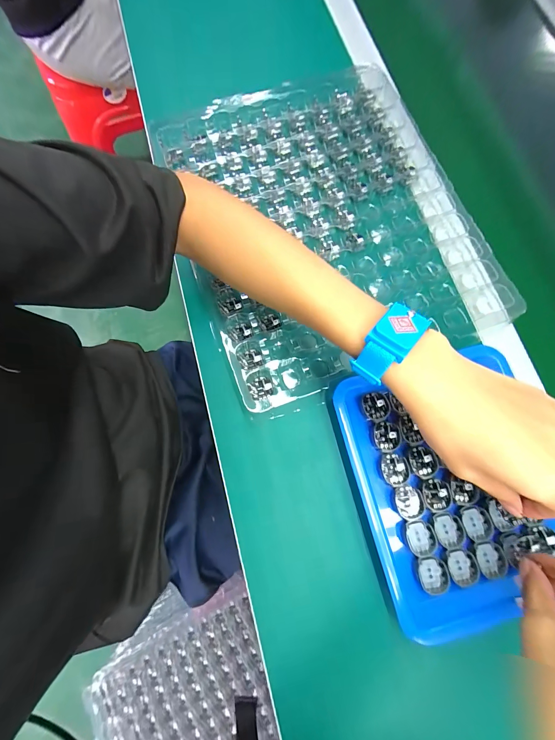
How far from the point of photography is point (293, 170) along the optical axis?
1.196ft

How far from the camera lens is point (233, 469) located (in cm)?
29.4

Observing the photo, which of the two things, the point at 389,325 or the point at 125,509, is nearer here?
the point at 389,325

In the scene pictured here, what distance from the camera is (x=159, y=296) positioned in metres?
0.271

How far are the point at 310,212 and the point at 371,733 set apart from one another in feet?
1.601

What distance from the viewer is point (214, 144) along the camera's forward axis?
35.4cm

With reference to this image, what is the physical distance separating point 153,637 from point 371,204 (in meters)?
0.861

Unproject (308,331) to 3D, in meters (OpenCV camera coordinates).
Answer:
(0.033, -0.041, 0.318)

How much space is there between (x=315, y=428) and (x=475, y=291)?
22.4cm

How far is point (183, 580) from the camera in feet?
1.180

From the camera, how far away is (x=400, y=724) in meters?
0.243

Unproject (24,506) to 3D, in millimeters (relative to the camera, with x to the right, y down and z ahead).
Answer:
(-170, 92, 203)

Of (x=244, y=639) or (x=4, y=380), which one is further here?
(x=244, y=639)

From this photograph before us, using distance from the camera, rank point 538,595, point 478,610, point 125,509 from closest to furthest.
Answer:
point 538,595
point 478,610
point 125,509

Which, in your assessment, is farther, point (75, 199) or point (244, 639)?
point (244, 639)

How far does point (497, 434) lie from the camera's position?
0.181 metres

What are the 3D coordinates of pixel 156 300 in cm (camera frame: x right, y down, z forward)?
(-11.1, -6.4, 27.5)

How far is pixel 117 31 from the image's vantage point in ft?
1.997

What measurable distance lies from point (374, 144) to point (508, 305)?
0.249 metres

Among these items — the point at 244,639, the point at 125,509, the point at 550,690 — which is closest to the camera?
the point at 550,690

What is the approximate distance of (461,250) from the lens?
1.101 feet

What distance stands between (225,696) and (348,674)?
51.2cm

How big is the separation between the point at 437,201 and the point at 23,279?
406 millimetres
